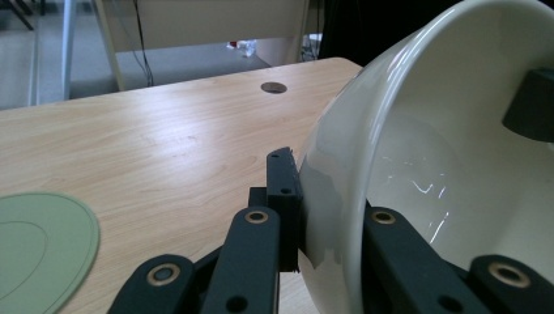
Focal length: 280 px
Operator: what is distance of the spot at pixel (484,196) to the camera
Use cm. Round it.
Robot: Estimated at 16 centimetres.
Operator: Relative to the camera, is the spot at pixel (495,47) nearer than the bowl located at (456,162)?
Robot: yes
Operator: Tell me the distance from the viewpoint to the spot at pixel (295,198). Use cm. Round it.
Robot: 8 centimetres from the camera.
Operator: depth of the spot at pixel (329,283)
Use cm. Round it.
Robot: Looks like 7 centimetres.
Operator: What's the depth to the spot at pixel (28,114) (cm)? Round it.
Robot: Somewhere near 40 centimetres.
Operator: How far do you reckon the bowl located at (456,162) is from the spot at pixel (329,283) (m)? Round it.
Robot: That's roughly 0.13 metres.
